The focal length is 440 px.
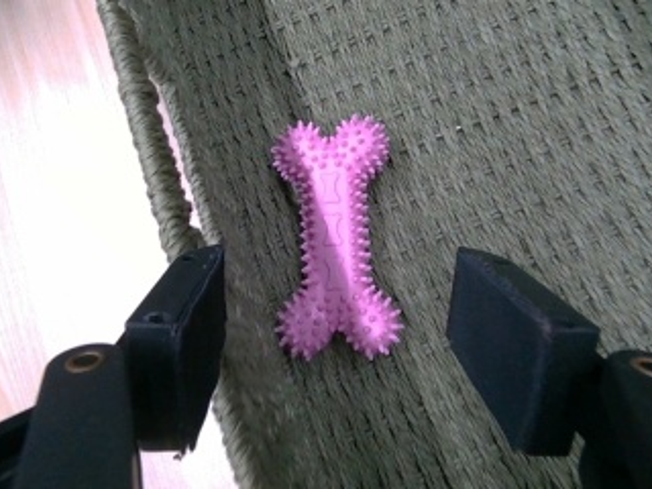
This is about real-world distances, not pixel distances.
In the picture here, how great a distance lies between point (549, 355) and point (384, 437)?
164 millimetres

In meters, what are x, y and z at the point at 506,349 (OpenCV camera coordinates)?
(0.033, 0.019, 0.083)

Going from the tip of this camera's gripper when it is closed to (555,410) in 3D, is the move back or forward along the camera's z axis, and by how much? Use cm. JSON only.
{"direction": "back", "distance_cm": 3.8}

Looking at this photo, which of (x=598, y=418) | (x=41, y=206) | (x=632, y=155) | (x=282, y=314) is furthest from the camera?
(x=41, y=206)

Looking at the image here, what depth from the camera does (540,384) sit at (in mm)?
74

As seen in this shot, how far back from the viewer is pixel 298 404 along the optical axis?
0.217m

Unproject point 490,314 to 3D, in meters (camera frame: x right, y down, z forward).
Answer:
(0.032, 0.014, 0.090)

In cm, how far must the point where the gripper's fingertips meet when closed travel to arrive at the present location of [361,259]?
9.8

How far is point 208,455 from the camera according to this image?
0.227 meters

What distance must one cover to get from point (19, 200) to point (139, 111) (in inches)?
7.52

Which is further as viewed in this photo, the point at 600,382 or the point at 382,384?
the point at 382,384

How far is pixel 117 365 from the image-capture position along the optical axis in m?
0.065

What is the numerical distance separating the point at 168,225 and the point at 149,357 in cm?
5.5

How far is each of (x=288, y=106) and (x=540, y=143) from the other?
0.137 meters

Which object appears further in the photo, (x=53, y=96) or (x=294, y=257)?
(x=53, y=96)

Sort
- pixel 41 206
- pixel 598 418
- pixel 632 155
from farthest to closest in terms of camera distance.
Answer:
pixel 41 206, pixel 632 155, pixel 598 418

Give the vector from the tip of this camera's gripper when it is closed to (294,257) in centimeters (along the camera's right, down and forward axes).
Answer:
(-1.8, 0.1, 12.5)

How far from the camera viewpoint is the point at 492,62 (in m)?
0.248

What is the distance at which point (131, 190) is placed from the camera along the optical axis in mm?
259

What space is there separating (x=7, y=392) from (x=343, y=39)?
0.932 ft

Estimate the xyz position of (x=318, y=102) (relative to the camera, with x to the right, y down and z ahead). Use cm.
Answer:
(-0.4, -8.1, 25.2)

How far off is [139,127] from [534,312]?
0.381 ft

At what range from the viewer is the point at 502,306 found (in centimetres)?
8.5

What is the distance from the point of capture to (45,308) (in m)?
0.251

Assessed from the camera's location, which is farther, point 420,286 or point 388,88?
point 388,88

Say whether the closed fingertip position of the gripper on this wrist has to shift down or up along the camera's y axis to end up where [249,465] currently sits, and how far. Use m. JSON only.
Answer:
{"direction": "down", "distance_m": 0.051}

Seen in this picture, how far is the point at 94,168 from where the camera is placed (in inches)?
10.39
